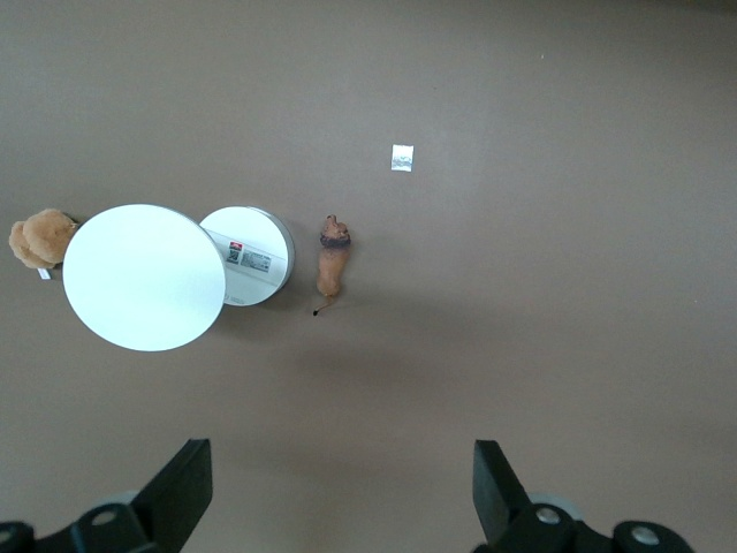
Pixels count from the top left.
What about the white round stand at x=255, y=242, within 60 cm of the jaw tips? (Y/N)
Y

